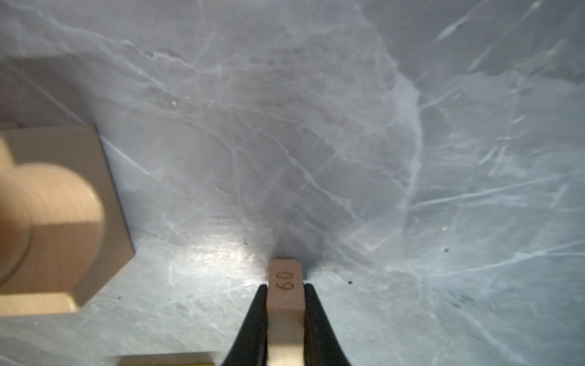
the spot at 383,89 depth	3.1 in.
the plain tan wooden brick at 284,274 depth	3.5 in.
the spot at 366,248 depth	3.9 in.
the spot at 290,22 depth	2.9 in.
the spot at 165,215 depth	3.7 in.
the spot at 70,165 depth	2.8 in.
